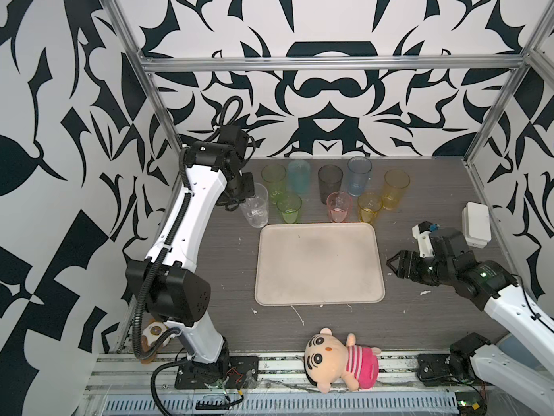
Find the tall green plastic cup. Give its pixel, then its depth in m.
(274, 175), 1.001 m
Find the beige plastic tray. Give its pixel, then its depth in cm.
(318, 263), 94.1 cm
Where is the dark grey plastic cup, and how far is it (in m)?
(330, 176), 1.015 m
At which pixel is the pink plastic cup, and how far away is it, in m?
(339, 205), 1.063 m
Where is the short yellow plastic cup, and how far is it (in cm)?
(369, 204), 104.6 cm
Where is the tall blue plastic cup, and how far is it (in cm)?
(358, 167), 104.3 cm
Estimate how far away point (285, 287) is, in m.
0.896
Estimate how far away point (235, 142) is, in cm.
63.3
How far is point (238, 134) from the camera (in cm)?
64.5
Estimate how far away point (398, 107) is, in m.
1.123
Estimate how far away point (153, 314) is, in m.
0.490
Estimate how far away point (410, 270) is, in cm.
69.1
